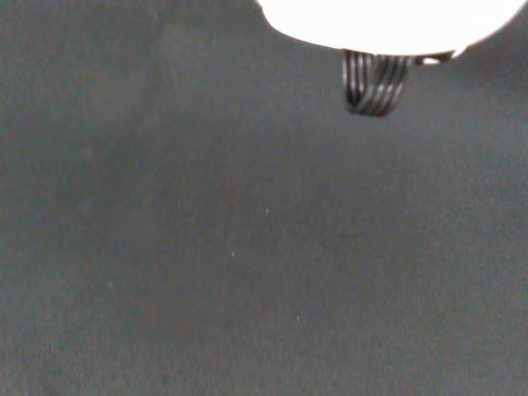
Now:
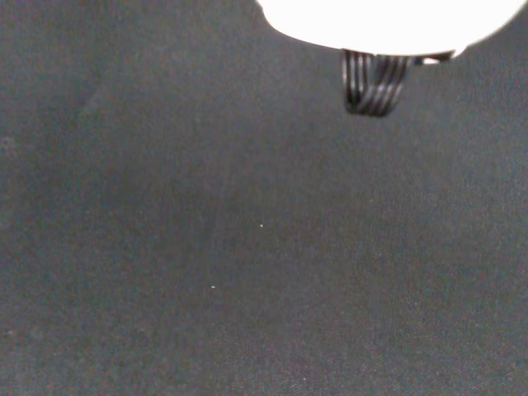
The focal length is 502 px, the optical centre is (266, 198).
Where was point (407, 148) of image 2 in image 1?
[372, 152]
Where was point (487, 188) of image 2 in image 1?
[431, 181]
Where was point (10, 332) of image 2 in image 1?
[89, 285]
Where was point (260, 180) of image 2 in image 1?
[264, 176]
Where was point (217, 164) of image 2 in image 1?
[233, 165]
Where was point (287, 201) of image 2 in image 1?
[284, 192]
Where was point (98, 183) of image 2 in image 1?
[148, 180]
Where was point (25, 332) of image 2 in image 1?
[100, 285]
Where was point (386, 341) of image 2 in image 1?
[355, 291]
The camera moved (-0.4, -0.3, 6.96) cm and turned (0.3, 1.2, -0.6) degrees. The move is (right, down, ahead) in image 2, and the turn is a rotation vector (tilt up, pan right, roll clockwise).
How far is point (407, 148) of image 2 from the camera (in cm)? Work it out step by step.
In image 1: (372, 152)
Lens distortion: small
Corrected for the turn = (372, 152) rotated by (-0.3, -1.2, 0.6) degrees = (361, 156)
Disparity in x = 361 - 407 = -46 px
Pixels from centre = 361 - 266 = 95 px
Depth = (focal length * move right - pixels from centre * move ahead) / disparity = (502 * (-0.4) - 95 * 6.96) / (-46) = (-200.8 - 661.2) / (-46) = -862 / (-46) = 18.7 cm
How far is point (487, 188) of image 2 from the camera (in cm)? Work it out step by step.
In image 1: (431, 181)
Lens distortion: small
Corrected for the turn = (431, 181) rotated by (-0.3, -1.2, 0.6) degrees = (420, 185)
Disparity in x = 420 - 487 = -67 px
Pixels from centre = 420 - 266 = 154 px
Depth = (focal length * move right - pixels from centre * move ahead) / disparity = (502 * (-0.4) - 154 * 6.96) / (-67) = (-200.8 - 1071.84) / (-67) = -1272.64 / (-67) = 19.0 cm
